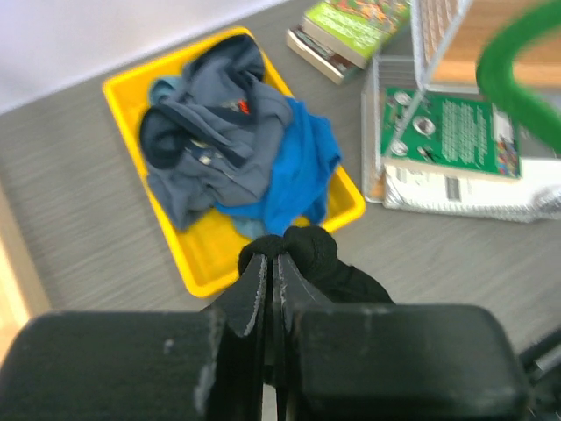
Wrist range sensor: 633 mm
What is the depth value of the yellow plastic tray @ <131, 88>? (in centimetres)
54.2 centimetres
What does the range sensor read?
633 mm
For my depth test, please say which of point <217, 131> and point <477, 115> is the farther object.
point <477, 115>
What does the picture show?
A dark gripper with black fabric at its tip is above a grey surface, near a yellow tray of grey-blue and bright blue clothes, with books and a container to the right.
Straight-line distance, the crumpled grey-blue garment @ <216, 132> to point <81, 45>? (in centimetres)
34.1 centimetres
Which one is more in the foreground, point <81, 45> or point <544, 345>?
point <544, 345>
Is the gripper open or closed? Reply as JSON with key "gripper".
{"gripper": "closed"}
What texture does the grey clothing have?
Crumpled and wrinkled
